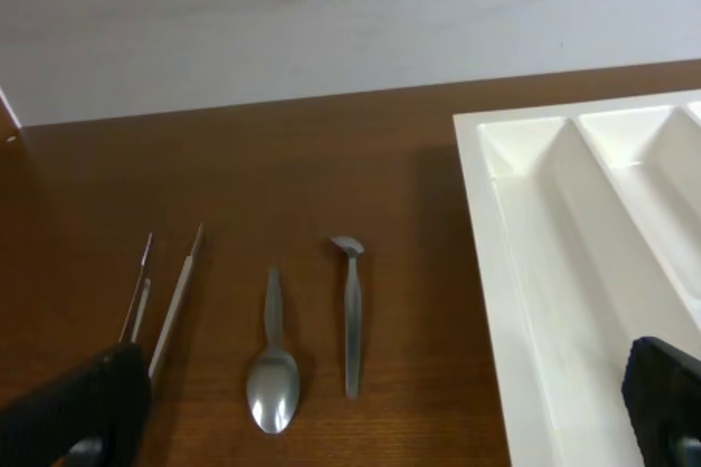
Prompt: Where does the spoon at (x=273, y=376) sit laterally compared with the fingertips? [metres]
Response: That's 0.062 metres to the left.

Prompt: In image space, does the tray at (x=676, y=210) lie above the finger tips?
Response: Yes.

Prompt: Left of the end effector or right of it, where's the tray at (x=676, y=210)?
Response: Should be right.

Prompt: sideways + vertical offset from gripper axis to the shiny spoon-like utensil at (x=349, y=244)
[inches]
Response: The gripper should go 1.2 inches to the left and 5.0 inches down.

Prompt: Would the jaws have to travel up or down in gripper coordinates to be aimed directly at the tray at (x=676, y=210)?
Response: To aim directly at the tray at (x=676, y=210), the end effector must shift, in its own frame, down.

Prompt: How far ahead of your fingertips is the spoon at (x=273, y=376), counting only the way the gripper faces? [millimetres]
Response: 124 millimetres forward.

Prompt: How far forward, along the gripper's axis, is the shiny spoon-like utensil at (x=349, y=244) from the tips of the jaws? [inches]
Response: I'd say 9.7 inches.

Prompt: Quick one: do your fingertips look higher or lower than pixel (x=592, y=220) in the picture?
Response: In the picture, the fingertips appear lower than pixel (x=592, y=220).

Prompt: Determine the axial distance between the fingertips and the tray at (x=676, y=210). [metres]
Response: Looks like 0.254 metres.

